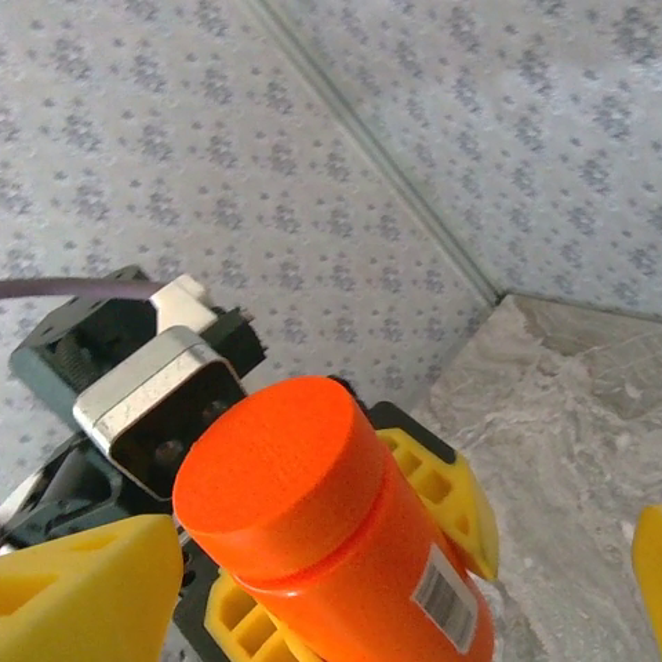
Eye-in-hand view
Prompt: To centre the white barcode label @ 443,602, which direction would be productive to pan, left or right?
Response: Right

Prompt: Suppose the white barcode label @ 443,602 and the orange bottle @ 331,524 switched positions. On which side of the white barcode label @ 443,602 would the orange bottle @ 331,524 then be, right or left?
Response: Right

